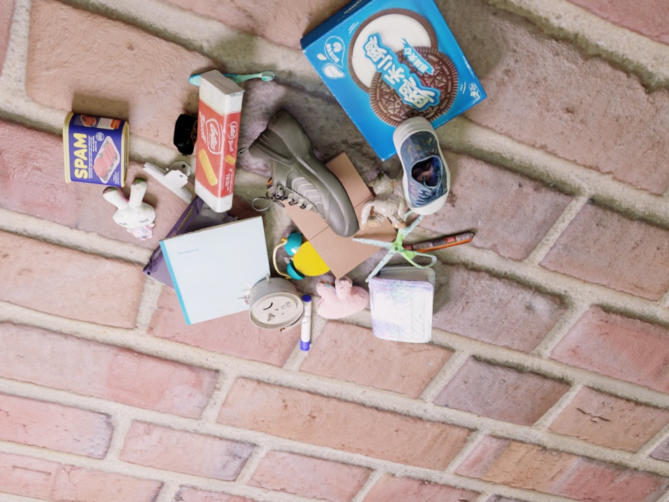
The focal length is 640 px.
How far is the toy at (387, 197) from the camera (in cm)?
112.0
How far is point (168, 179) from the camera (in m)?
1.07
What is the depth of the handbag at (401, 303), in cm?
127.1
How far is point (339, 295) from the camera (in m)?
1.22
